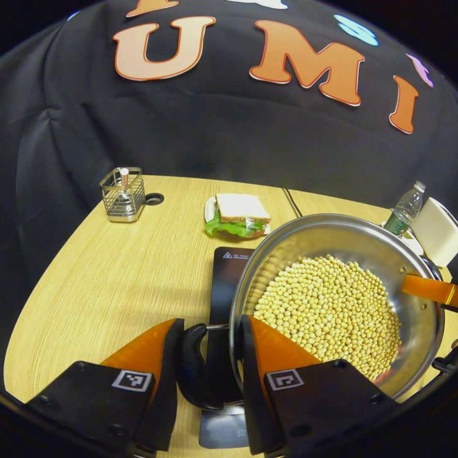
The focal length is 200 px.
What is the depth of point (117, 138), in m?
0.58
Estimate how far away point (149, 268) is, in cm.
36.3
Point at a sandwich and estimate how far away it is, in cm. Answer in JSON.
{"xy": [235, 215], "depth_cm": 42.5}
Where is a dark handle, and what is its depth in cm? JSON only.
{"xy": [190, 364], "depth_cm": 9.6}
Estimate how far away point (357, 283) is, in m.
0.21
